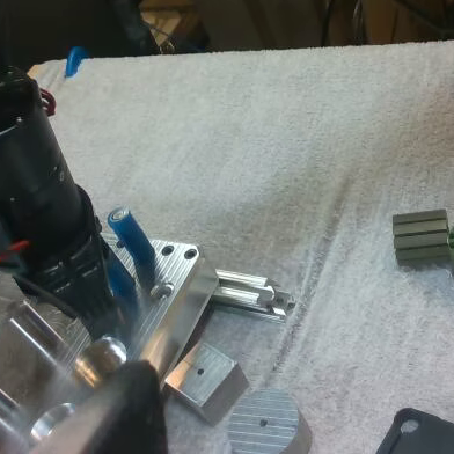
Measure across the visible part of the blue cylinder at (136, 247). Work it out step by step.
Actual size ≈ 6.3 cm
Opposite edges: (116, 208), (154, 281)
Apparent size = sqrt((154 - 116)^2 + (281 - 208)^2) = 82 px
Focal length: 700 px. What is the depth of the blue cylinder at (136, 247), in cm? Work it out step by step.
Distance = focal length * actual size / apparent size = 700 * 6.3 / 82 = 53.8 cm
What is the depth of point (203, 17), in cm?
175.7
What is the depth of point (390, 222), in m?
0.586
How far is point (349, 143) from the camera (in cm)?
66.9
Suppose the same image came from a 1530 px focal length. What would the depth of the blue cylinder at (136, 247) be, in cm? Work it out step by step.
Distance = focal length * actual size / apparent size = 1530 * 6.3 / 82 = 117.5 cm
